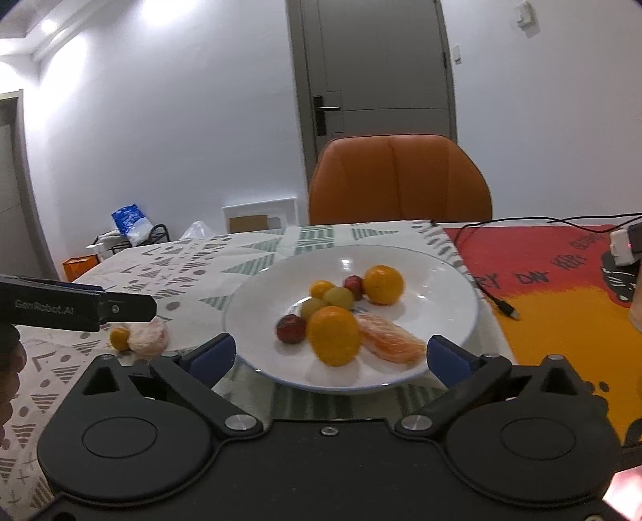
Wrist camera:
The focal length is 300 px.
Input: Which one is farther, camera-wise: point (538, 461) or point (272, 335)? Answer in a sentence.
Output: Point (272, 335) is further away.
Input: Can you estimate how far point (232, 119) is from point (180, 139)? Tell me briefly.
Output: 0.4 m or so.
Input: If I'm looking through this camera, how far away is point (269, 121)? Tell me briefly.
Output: 1.5 m from the camera.
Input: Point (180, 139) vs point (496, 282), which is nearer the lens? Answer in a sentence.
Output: It looks like point (496, 282) is nearer.
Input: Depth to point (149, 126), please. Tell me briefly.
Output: Maybe 1.5 m.
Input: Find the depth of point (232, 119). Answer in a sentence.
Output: Its depth is about 1.5 m.
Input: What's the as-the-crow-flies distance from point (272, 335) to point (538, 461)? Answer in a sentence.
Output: My estimate is 0.2 m.
